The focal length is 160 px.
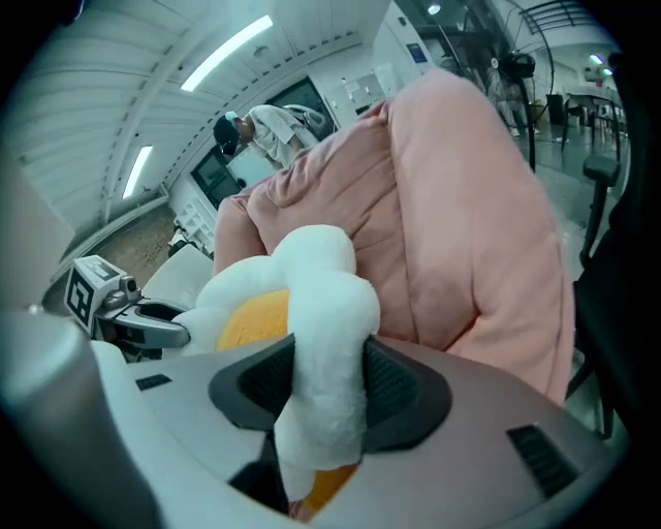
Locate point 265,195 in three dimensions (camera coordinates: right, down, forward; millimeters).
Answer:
(-149, -143, 324)

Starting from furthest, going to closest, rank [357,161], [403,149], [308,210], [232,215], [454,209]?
1. [232,215]
2. [308,210]
3. [357,161]
4. [403,149]
5. [454,209]

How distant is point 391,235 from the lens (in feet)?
0.776

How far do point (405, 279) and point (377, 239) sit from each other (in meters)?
0.078

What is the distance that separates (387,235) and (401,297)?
100 millimetres

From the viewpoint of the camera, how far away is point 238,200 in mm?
387

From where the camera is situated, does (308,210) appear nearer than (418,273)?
No

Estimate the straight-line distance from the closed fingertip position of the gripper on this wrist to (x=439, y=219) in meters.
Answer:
0.162

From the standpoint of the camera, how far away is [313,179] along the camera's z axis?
26.1 centimetres

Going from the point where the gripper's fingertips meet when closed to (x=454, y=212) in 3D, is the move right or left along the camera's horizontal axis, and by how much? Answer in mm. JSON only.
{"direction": "right", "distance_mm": 128}

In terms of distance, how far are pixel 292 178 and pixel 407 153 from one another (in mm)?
204

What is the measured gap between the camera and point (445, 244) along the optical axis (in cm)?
14.4

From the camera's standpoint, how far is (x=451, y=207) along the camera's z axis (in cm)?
12.9

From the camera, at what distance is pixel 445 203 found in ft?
0.446

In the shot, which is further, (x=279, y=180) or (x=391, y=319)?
(x=279, y=180)

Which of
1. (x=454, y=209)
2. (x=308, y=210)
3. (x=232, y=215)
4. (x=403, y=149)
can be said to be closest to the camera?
(x=454, y=209)

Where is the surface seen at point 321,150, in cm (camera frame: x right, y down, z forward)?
(-1.8, -18.9, 24.0)

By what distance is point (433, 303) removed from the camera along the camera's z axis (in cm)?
17.1

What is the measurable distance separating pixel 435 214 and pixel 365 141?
0.154m

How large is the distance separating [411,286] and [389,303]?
4.8cm

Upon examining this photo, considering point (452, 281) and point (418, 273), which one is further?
point (418, 273)

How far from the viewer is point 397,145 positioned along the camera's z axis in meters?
0.183

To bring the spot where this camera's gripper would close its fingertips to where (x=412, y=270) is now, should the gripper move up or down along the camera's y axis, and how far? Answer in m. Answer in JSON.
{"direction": "up", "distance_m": 0.038}

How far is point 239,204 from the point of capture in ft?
1.257

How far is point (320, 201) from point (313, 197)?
17 millimetres

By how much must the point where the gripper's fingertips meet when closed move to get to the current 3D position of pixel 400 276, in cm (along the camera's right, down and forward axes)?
(11.3, -2.6, 12.5)

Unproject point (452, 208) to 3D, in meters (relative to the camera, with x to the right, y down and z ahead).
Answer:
(0.120, -0.051, 0.129)
